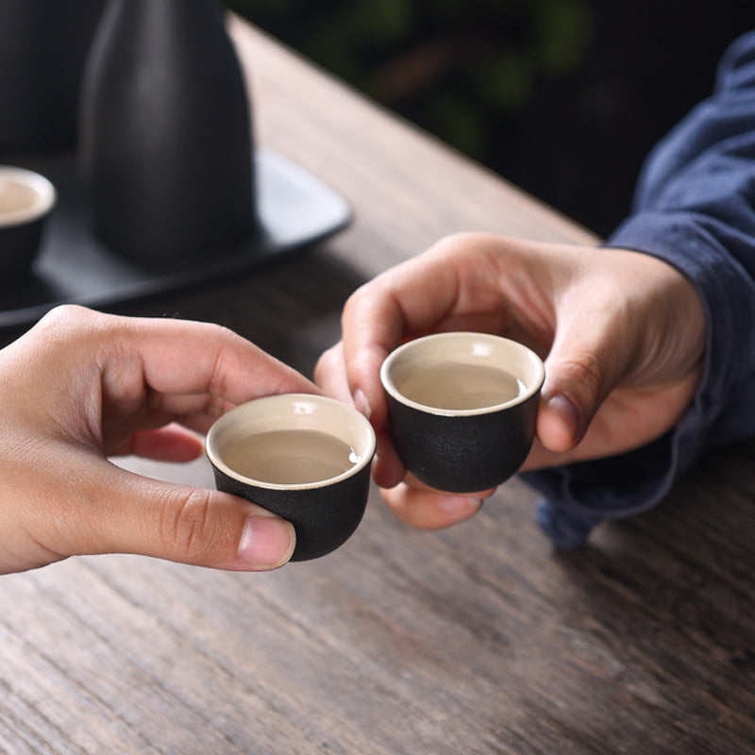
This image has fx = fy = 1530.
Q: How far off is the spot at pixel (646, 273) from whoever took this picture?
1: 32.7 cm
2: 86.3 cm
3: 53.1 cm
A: 3
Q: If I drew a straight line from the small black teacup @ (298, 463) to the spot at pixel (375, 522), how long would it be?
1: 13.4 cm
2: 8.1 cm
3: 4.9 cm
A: 2
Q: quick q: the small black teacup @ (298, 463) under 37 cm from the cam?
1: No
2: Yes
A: 1
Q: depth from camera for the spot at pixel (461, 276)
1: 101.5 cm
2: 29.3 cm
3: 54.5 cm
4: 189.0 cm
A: 3
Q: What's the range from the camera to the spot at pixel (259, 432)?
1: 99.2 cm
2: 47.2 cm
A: 2
